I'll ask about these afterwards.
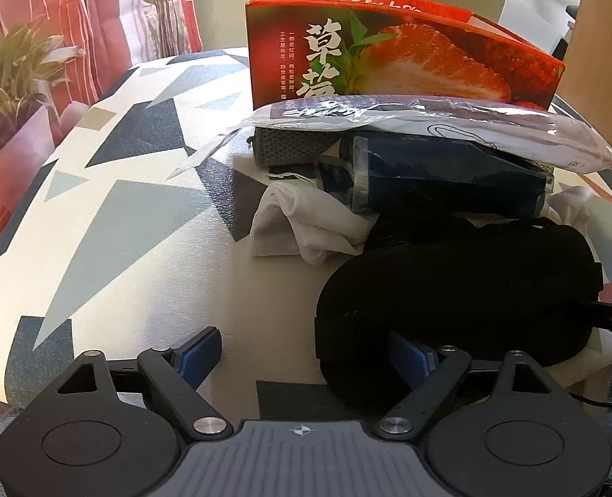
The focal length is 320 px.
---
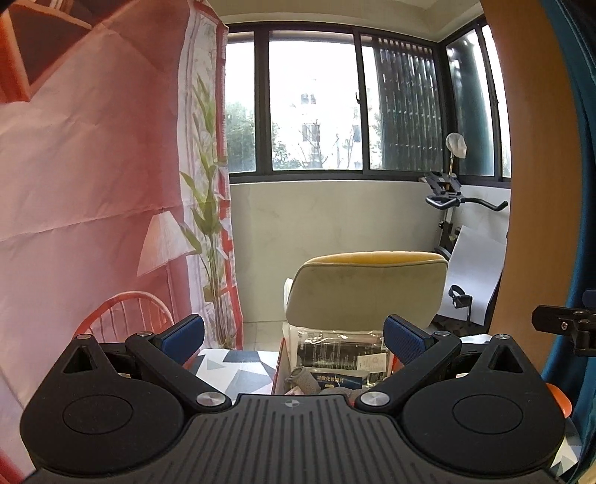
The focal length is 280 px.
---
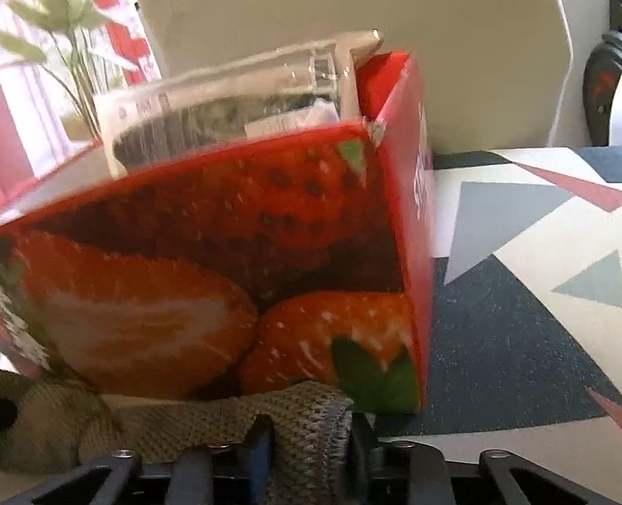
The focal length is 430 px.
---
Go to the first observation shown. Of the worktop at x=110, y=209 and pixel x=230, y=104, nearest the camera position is the worktop at x=110, y=209.
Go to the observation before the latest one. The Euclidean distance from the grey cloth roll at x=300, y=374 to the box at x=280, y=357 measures 7.2 cm.
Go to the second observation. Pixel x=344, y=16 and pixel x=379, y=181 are 136.2 cm apart.
